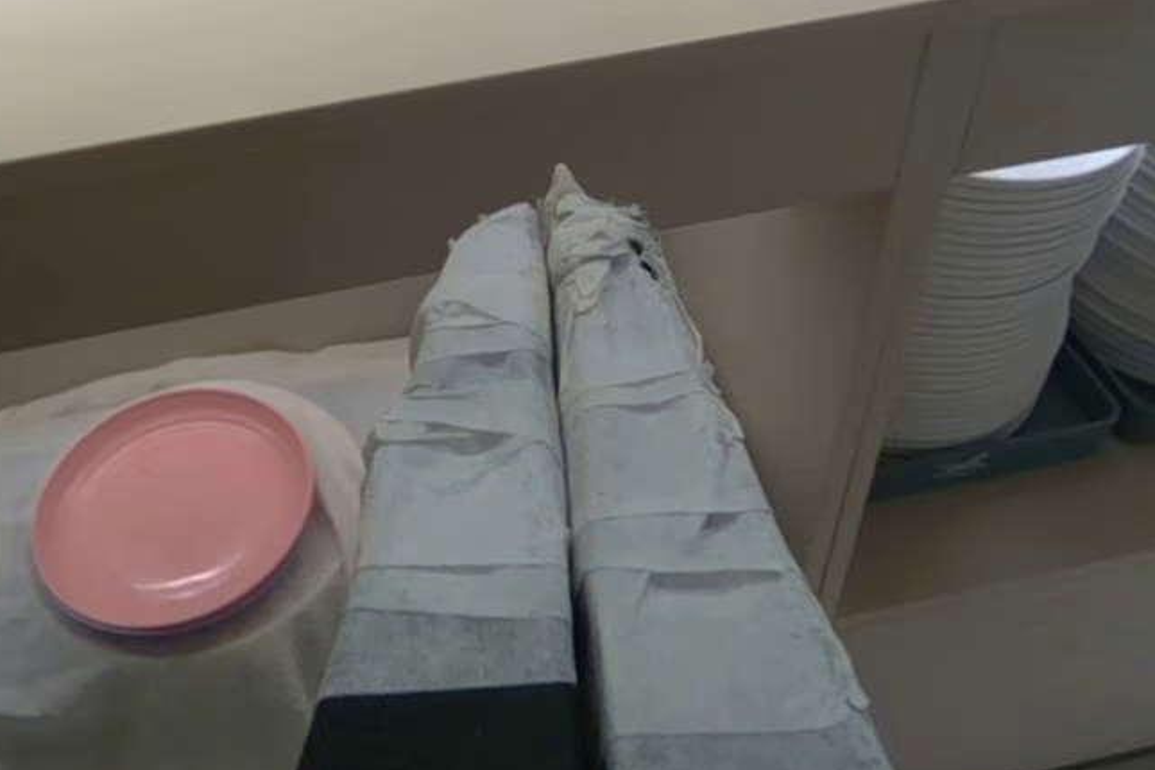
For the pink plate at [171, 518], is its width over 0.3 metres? no
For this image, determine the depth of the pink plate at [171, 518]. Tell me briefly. About 0.799 metres.
